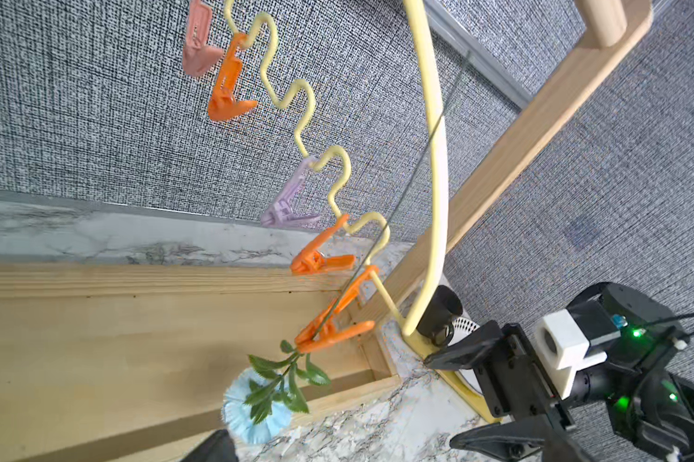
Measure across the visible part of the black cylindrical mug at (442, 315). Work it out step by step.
Real size ≈ 11.6 cm
Edge pixels: (430, 339), (454, 293)
Size in pixels = √((454 − 430)² + (339 − 293)²) = 52 px
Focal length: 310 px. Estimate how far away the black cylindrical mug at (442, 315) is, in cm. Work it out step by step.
Distance from the camera = focal length × real size / size in pixels = 310 × 11.6 / 52 = 69.2 cm
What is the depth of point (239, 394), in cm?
30.5
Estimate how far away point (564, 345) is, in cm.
21.8
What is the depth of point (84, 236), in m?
0.443
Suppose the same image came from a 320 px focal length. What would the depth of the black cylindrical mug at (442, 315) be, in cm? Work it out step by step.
Distance from the camera = focal length × real size / size in pixels = 320 × 11.6 / 52 = 71.4 cm
